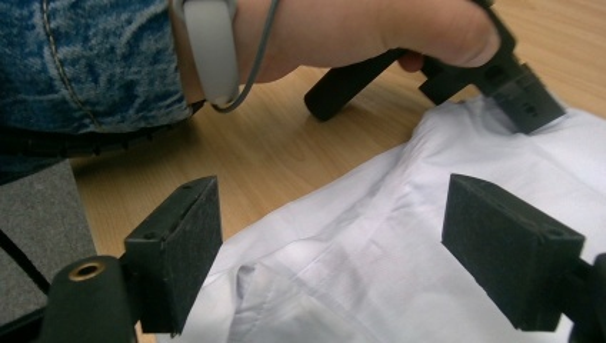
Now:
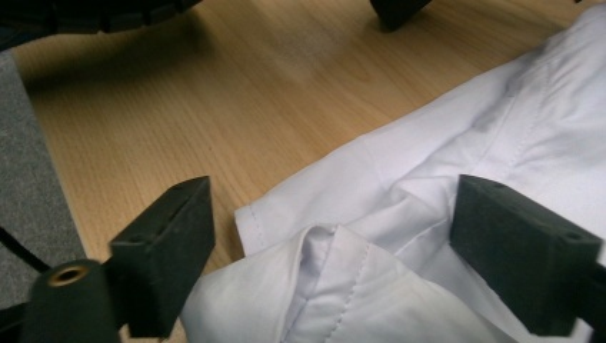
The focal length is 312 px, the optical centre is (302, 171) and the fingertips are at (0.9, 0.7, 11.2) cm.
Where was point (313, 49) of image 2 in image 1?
[267, 137]
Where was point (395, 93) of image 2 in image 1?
[320, 169]
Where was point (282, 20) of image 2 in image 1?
[248, 116]
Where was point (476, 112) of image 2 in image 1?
[373, 181]
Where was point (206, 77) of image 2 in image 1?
[192, 161]
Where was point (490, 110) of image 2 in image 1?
[381, 180]
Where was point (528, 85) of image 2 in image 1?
[401, 159]
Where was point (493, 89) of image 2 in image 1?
[387, 163]
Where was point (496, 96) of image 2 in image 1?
[387, 169]
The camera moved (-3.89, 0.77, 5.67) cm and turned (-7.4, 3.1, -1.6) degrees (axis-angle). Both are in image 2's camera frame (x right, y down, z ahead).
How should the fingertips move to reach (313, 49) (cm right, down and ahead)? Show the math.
In image 1: (267, 137)
Lens distortion: small
Without the rotation = (267, 137) rotated by (7.4, -3.1, 1.6) degrees = (250, 94)
Disparity in x = 250 - 313 = -63 px
Pixels from centre = 250 - 302 = -52 px
Depth = (focal length * move right - pixels from centre * move ahead) / disparity = (312 * (-3.89) - (-52) * 5.67) / (-63) = (-1213.68 - (-294.84)) / (-63) = -918.84 / (-63) = 14.6 cm
Right of the camera = (x - centre x) * depth / focal length = (313 - 302) * 14.6 / 312 = 0.5 cm
Down from the camera = (y - centre y) * depth / focal length = (49 - 171) * 14.6 / 312 = -5.7 cm
Offset = (right, down, depth) - fingertips = (0.5, -5.7, 14.6) - (0.9, 0.7, 11.2) = (-0.4, -6.4, 3.4) cm
Between the fingers? no
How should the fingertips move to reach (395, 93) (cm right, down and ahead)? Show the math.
In image 1: (320, 169)
Lens distortion: small
Without the rotation = (320, 169) rotated by (7.4, -3.1, 1.6) degrees = (304, 129)
Disparity in x = 304 - 395 = -91 px
Pixels from centre = 304 - 302 = 2 px
Depth = (focal length * move right - pixels from centre * move ahead) / disparity = (312 * (-3.89) - 2 * 5.67) / (-91) = (-1213.68 - 11.34) / (-91) = -1225.02 / (-91) = 13.5 cm
Right of the camera = (x - centre x) * depth / focal length = (395 - 302) * 13.5 / 312 = 4.0 cm
Down from the camera = (y - centre y) * depth / focal length = (93 - 171) * 13.5 / 312 = -3.4 cm
Offset = (right, down, depth) - fingertips = (4.0, -3.4, 13.5) - (0.9, 0.7, 11.2) = (3.1, -4.1, 2.3) cm
Between the fingers? no
